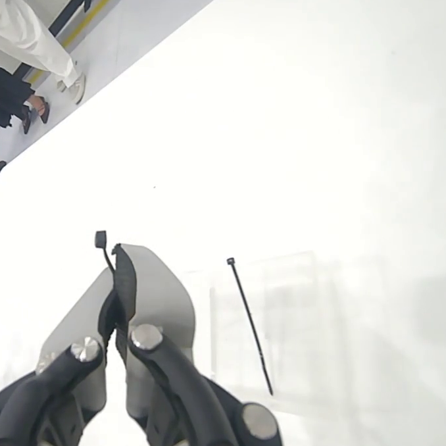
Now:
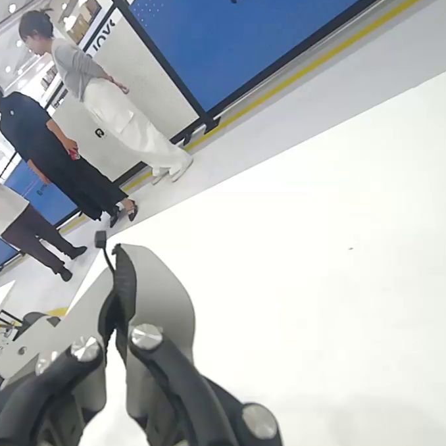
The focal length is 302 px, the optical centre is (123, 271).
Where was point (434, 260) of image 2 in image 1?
[194, 199]
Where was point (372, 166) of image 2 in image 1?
[175, 101]
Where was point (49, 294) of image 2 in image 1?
out of view
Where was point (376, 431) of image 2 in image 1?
hidden
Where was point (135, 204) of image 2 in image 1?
[45, 102]
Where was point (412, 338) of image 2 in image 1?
[175, 264]
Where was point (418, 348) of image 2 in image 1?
[176, 272]
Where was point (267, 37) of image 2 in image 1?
out of view
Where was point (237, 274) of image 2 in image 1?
[88, 212]
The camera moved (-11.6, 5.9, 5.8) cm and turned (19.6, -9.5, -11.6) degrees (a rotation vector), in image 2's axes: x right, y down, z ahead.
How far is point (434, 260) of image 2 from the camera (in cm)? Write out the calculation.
Match in image 1: (194, 199)
Lens distortion: small
Corrected for the turn = (194, 199) rotated by (-19.6, 9.5, 11.6) degrees = (251, 324)
Shift in x = 251 − 434 = -183 px
Pixels from centre = 251 − 123 = 128 px
Depth = (focal length × move right − pixels from centre × move ahead) / shift = (302 × (-11.6) − 128 × 5.8) / (-183) = (-3503.2 − 742.4) / (-183) = -4245.6 / (-183) = 23.2 cm
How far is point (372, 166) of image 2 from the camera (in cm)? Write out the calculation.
Match in image 1: (175, 101)
Lens distortion: small
Corrected for the turn = (175, 101) rotated by (-19.6, 9.5, 11.6) degrees = (241, 231)
Shift in x = 241 − 372 = -131 px
Pixels from centre = 241 − 123 = 118 px
Depth = (focal length × move right − pixels from centre × move ahead) / shift = (302 × (-11.6) − 118 × 5.8) / (-131) = (-3503.2 − 684.4) / (-131) = -4187.6 / (-131) = 32.0 cm
